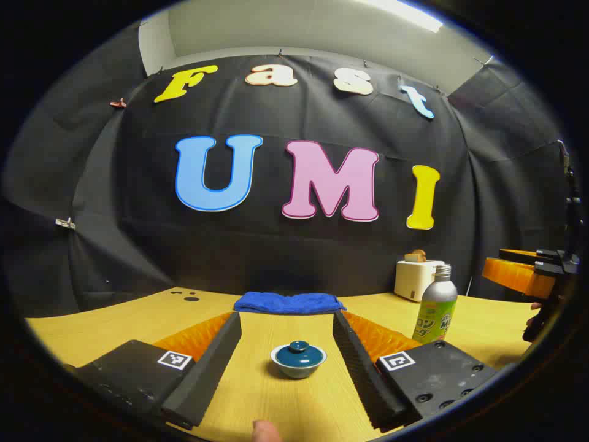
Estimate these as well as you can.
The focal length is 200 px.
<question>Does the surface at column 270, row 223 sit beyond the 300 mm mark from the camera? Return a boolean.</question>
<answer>true</answer>
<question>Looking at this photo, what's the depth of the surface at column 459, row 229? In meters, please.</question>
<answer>It's roughly 0.783 m from the lens.</answer>
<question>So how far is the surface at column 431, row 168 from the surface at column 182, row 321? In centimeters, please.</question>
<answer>Roughly 116.6 cm.</answer>
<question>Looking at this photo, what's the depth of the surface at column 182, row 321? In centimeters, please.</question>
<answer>I'd say 37.7 cm.</answer>
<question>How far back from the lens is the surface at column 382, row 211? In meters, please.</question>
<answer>I'd say 0.756 m.</answer>
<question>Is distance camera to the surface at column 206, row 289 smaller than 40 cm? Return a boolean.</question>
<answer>false</answer>
